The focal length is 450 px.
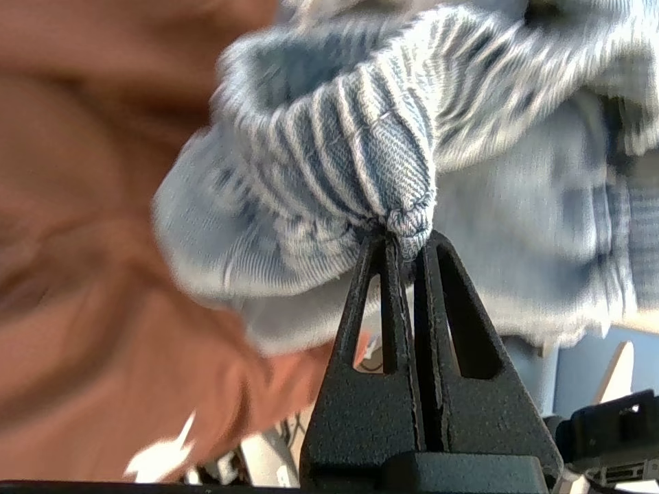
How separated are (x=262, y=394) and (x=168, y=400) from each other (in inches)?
3.99

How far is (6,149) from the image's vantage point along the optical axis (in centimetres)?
26.1

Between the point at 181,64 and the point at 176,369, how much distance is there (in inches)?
8.92

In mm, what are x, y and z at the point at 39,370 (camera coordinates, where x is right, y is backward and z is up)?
(-167, -271, -72)

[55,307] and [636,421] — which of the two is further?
[636,421]

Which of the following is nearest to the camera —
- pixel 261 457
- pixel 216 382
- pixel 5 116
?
pixel 5 116

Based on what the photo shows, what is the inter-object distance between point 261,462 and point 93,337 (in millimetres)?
663

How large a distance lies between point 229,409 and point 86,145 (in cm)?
25.5

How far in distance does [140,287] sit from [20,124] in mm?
122

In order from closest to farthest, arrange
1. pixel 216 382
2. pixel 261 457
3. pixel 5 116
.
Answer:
pixel 5 116, pixel 216 382, pixel 261 457

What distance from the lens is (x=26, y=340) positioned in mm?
261

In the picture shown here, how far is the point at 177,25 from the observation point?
316mm

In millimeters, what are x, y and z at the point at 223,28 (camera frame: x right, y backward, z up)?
(-77, -334, 159)

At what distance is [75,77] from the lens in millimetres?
278

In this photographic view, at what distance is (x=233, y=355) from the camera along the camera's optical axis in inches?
15.91

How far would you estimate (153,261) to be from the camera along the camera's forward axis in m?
0.331

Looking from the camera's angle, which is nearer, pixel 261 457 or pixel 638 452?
pixel 638 452

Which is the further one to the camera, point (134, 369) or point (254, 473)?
point (254, 473)

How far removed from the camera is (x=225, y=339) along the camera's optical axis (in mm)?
395

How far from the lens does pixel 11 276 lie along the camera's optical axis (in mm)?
266

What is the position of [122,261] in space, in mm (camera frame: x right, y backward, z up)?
(-139, -314, -10)

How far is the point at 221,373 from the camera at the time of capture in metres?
0.398

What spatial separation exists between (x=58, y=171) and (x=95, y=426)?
16.6 centimetres
